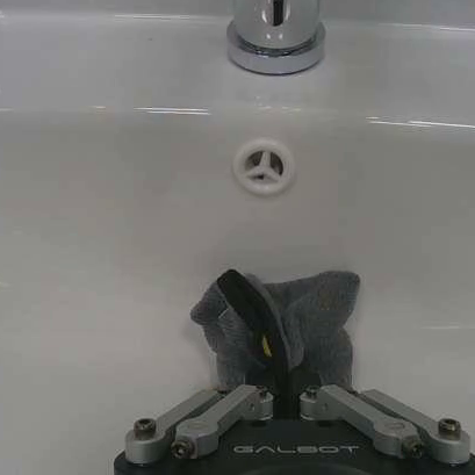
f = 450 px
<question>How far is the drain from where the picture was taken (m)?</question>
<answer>0.215 meters</answer>
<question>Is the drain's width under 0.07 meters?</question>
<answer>yes</answer>
